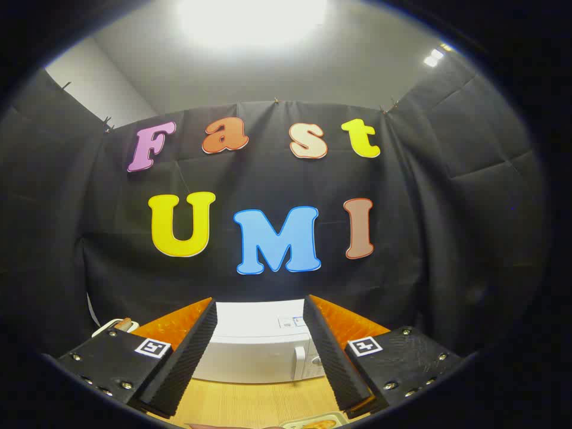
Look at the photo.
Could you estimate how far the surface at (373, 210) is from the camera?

roughly 82.1 cm

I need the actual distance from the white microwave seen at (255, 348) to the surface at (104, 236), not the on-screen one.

roughly 82.0 cm

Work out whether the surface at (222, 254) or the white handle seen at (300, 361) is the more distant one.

the surface at (222, 254)

